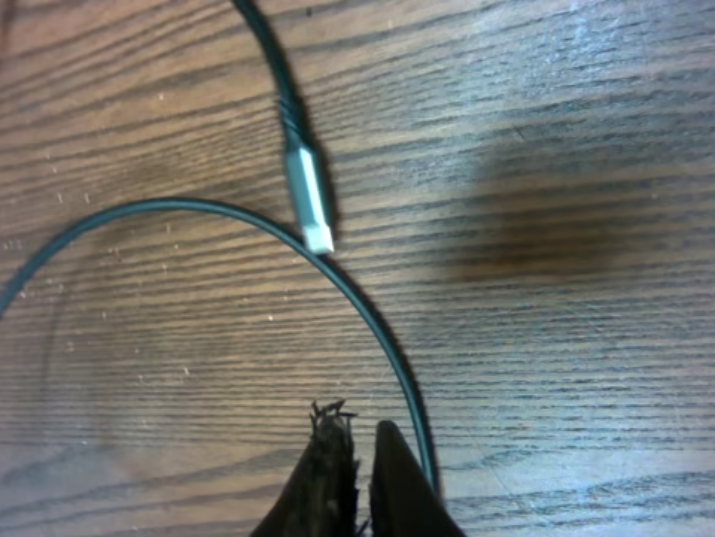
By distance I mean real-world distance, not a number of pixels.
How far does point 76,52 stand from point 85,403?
0.13m

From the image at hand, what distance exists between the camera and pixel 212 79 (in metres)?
0.14

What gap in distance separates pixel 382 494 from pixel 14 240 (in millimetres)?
188

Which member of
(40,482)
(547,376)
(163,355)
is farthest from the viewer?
(40,482)

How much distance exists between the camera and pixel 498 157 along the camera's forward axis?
0.12 metres

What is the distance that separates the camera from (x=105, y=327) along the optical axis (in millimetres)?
182

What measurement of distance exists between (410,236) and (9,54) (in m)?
0.15

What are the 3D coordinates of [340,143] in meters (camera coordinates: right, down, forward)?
(-0.005, -0.035, 0.135)

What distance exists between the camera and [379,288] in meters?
0.14

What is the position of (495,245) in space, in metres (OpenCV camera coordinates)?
(0.036, -0.006, 0.126)

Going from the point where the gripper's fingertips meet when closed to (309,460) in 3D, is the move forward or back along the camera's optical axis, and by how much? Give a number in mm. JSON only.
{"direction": "back", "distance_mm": 20}

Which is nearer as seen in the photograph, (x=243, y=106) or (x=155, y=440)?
(x=243, y=106)

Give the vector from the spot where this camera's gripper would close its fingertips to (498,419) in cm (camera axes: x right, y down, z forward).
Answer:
(3.8, 0.9, 4.2)

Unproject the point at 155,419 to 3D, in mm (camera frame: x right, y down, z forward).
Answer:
(-76, 57, 184)

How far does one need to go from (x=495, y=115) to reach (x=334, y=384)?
0.09 metres

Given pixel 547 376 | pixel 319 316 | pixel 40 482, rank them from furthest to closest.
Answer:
1. pixel 40 482
2. pixel 319 316
3. pixel 547 376

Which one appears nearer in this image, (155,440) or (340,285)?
(340,285)

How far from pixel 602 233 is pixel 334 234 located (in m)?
0.07

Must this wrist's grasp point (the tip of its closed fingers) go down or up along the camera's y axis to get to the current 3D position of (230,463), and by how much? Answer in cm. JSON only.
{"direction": "down", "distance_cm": 3.6}

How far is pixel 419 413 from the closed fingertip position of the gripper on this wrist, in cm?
5.3

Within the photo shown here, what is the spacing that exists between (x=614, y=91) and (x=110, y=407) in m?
0.20

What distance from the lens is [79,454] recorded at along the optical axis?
20.4 cm

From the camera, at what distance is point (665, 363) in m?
0.12

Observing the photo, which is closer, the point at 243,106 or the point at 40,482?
the point at 243,106

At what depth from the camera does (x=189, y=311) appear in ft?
0.55

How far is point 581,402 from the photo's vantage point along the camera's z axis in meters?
0.13

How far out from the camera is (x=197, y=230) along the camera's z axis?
15.8 centimetres
